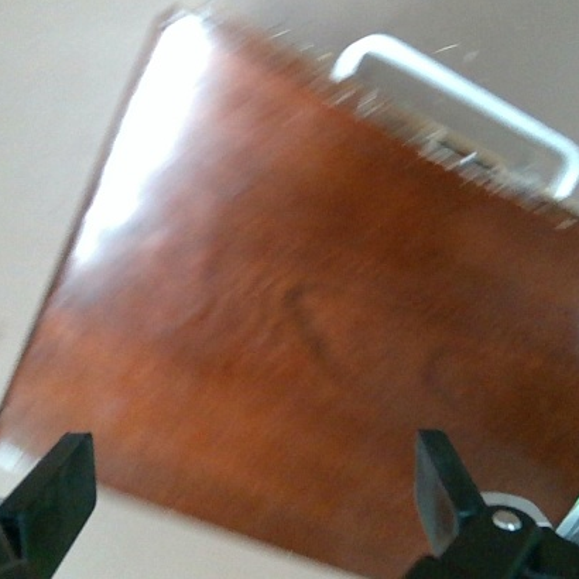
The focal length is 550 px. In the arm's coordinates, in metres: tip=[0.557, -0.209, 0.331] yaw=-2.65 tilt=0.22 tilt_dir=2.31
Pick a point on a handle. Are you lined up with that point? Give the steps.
Handle: pixel (387, 48)
Spot straight below the gripper: (255, 291)
Offset right in the image ~ 0.115 m
Offset up in the image ~ 0.129 m
Image right, in the arm's axes = (cos(yaw), sin(yaw)) = (cos(-2.65), sin(-2.65)) = (-0.882, -0.472)
Image up, in the arm's axes = (-sin(yaw), cos(yaw)) = (0.472, -0.882)
Move = offset right * image right + offset up * image up = 0.115 * (-0.882, -0.472) + 0.129 * (0.472, -0.882) = (-0.041, -0.168) m
Target = tip + move = (0.557, -0.209) + (-0.041, -0.168) = (0.516, -0.377) m
Distance to move = sqrt((-0.041)**2 + (-0.168)**2) = 0.173 m
Lined up (within 0.02 m)? 0.173 >= 0.02, so no
